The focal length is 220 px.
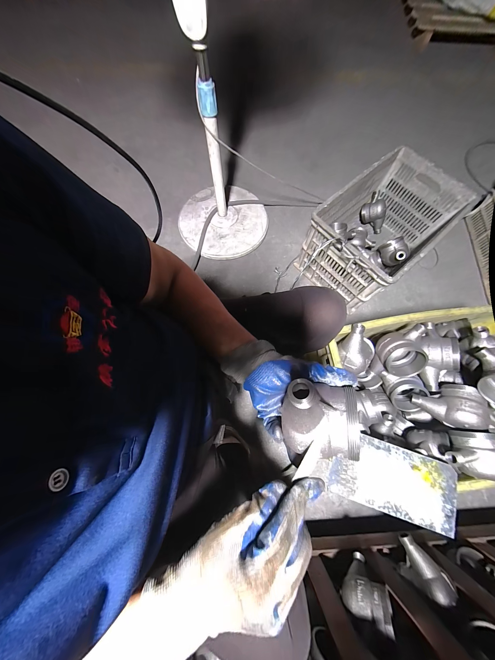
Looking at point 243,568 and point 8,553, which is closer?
point 8,553

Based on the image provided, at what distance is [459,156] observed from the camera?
105.3cm

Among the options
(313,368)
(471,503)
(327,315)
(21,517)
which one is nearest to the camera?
(21,517)

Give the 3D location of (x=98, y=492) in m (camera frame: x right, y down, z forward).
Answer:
(-0.101, 0.110, 0.147)

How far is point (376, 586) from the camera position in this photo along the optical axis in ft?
1.356

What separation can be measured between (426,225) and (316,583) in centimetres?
111.1

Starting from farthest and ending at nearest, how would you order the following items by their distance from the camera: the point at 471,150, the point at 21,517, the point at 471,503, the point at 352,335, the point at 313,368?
the point at 471,150, the point at 471,503, the point at 352,335, the point at 313,368, the point at 21,517

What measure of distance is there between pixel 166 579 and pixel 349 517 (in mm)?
713

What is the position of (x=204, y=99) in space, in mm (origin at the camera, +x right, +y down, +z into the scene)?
(-106, -561, 528)

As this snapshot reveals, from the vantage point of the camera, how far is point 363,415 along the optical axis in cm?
48.2

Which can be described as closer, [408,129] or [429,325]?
[429,325]

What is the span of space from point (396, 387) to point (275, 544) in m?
0.489

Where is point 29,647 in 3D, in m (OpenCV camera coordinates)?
(-0.125, 0.182, 0.124)

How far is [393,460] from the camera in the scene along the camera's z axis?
0.427 meters

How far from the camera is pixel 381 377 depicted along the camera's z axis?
0.555 m

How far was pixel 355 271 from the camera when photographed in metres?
0.675

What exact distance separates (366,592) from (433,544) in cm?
27.0

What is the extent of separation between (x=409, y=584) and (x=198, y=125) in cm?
170.3

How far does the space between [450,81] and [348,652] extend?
79.24 inches

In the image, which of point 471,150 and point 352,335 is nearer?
point 352,335

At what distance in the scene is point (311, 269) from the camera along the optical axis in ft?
2.739

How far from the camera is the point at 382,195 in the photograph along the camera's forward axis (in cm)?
86.4

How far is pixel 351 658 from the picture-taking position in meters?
0.320
